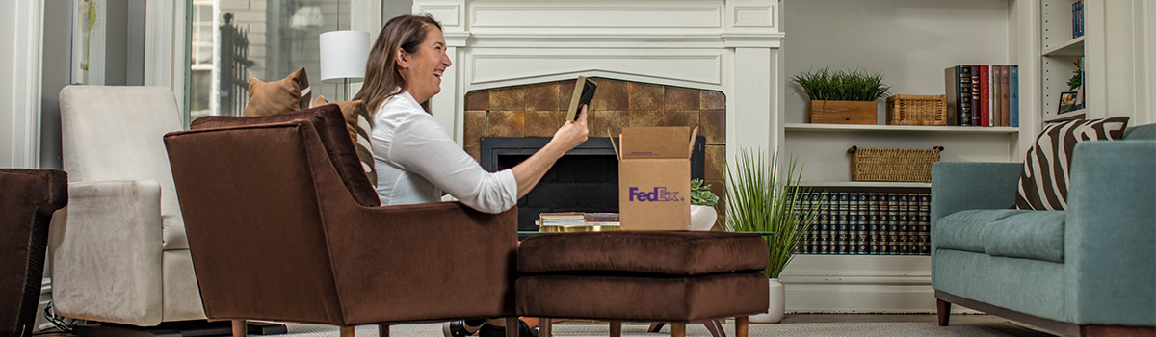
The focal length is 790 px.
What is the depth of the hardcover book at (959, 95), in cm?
378.7
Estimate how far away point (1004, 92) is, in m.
3.734
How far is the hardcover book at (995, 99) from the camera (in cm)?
374.8
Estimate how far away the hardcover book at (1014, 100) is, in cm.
373.8
